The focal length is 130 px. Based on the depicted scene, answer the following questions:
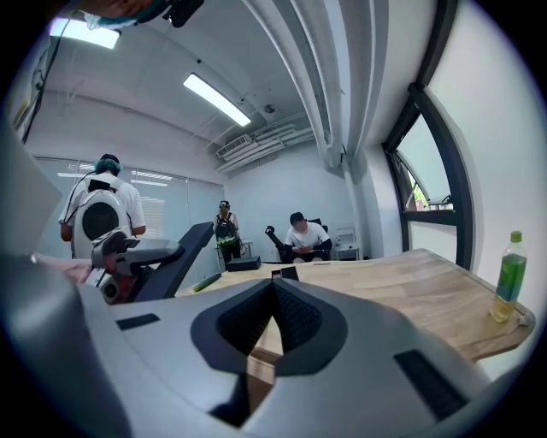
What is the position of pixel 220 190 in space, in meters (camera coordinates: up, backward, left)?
(0.733, -3.514, 1.478)

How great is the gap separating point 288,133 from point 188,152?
2.385m

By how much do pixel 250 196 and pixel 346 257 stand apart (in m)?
2.648

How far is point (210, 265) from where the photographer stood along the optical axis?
2.842 m

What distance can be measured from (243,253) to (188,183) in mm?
2028

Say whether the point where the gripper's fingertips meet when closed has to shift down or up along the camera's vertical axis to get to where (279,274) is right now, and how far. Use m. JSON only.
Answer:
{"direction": "down", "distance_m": 0.217}

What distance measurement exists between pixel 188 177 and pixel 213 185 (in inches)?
29.03

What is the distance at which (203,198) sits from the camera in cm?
298.9

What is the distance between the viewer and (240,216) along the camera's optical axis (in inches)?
137.13

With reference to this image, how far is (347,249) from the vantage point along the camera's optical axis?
194.0 centimetres

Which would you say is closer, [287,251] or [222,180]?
[287,251]

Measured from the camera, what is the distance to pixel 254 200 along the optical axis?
3.293 m

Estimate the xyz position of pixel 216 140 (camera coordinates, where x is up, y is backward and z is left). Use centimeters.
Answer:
(201.3, -302.4, 149.9)

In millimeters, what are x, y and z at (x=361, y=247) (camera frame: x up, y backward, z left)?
(-521, -1863, -1454)

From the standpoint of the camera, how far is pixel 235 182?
3597mm

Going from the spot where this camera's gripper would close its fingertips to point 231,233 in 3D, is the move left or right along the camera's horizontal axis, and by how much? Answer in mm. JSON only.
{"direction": "left", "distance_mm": 712}

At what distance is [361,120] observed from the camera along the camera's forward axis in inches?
40.50

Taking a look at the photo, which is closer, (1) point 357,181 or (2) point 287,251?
(2) point 287,251

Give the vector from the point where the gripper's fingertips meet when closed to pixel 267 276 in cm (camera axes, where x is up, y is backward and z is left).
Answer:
(-31.4, -63.4, 2.2)

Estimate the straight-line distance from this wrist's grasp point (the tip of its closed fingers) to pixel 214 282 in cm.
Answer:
81.7

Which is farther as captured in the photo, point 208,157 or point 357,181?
point 208,157

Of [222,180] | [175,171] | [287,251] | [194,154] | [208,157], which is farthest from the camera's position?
[222,180]

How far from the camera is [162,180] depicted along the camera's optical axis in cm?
213.1

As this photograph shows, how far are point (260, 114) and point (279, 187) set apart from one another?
1.700 metres

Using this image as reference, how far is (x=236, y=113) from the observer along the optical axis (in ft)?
5.495

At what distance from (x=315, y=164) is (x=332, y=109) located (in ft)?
5.639

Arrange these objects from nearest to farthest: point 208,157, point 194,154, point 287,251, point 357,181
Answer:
point 287,251 → point 357,181 → point 194,154 → point 208,157
